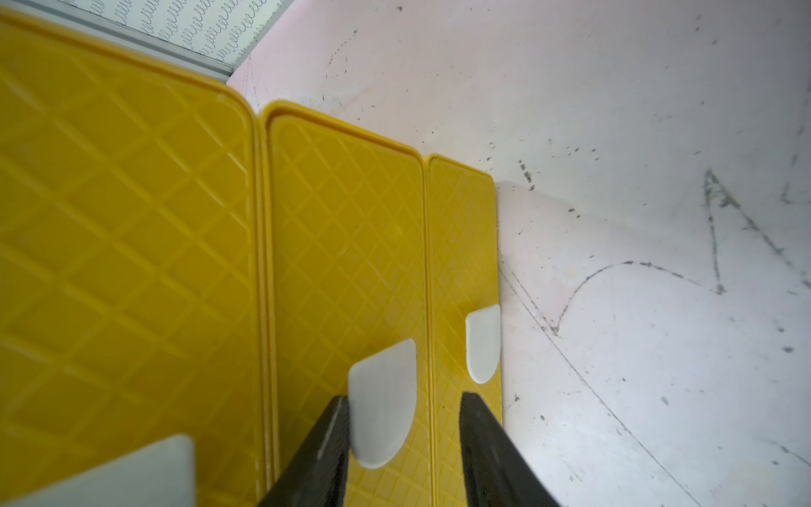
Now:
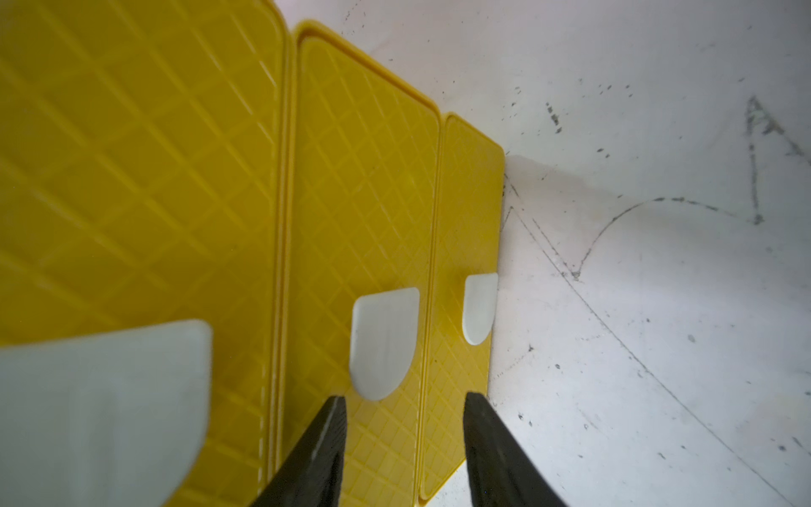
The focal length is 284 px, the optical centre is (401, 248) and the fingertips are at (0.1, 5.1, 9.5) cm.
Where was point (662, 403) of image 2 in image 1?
[640, 461]
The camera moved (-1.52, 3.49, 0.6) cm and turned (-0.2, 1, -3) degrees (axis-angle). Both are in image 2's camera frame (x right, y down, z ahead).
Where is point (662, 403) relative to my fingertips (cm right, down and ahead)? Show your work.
Match in image 1: (640, 461)
Lens distortion: small
With the camera's turn undone = (640, 461) rotated by (0.2, -1, 3) degrees = (620, 468)
Shift in y = 468 - 403 = 65 px
Pixels from centre = 468 - 248 = 220 px
Depth = (focal length · move down - pixels from centre · move ahead) / shift = (284 · 3.49 - 220 · 0.6) / 65 = (991.16 - 132) / 65 = 859.16 / 65 = 13.2 cm
Right of the camera ≈ 12.1 cm
Down from the camera ≈ 6.7 cm
From the fingertips = (right, down, depth) - fingertips = (12.1, 6.7, 13.2) - (0.1, 5.1, 9.5) = (12.0, 1.6, 3.7) cm
Between the fingers? no
